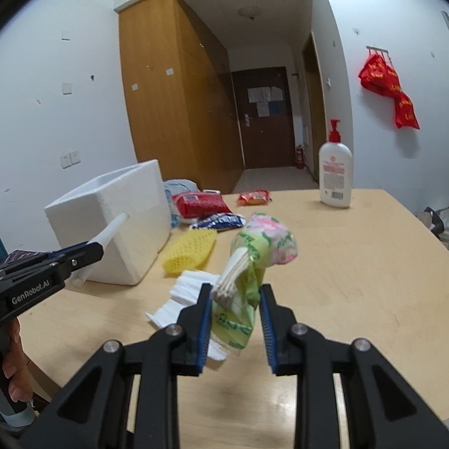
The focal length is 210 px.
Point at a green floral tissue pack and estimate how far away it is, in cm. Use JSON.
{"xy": [252, 262], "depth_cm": 10.2}
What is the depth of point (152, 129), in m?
1.588
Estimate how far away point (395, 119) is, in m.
1.082
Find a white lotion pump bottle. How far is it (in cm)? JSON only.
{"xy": [335, 169], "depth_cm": 40.7}
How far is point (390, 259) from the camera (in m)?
0.267
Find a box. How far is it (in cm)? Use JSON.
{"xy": [138, 230], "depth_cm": 31.8}
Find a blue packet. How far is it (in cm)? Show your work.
Position in the image: (218, 221)
Opposite edges: (190, 228), (244, 217)
Size in pixels = sqrt((244 - 190)**2 + (228 - 217)**2) = 55 px
Actual size ~ 11.4 cm
Distance = focal length * actual size / size in pixels = 210 * 11.4 / 55 = 43.5 cm
